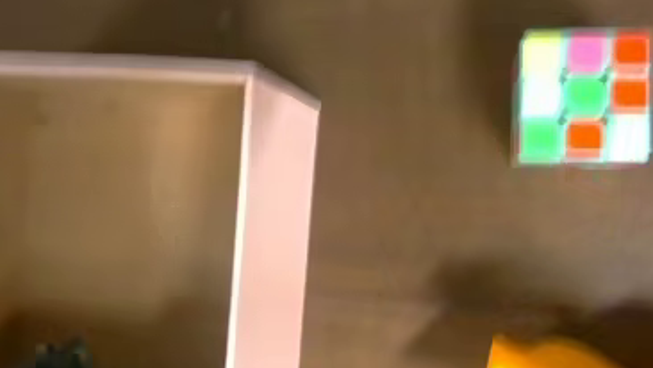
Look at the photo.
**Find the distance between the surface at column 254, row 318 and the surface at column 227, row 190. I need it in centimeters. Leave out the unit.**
10.5

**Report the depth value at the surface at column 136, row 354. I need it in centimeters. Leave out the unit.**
36.0

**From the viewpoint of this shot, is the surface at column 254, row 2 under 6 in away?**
No

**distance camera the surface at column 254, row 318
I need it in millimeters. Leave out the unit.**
261

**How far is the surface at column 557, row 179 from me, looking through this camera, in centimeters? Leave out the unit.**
30.4

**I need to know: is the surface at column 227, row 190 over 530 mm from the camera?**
No

